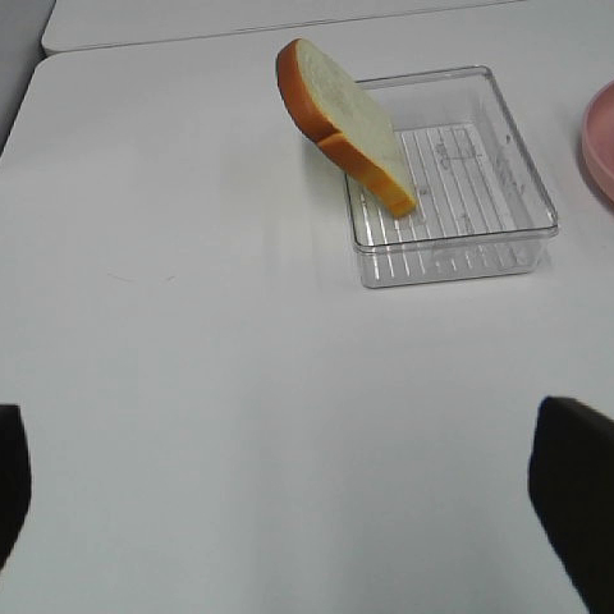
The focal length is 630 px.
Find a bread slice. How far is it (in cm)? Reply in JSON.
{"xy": [330, 109], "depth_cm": 43.2}
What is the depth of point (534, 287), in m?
0.436
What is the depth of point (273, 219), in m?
0.503
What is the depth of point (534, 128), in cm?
54.0
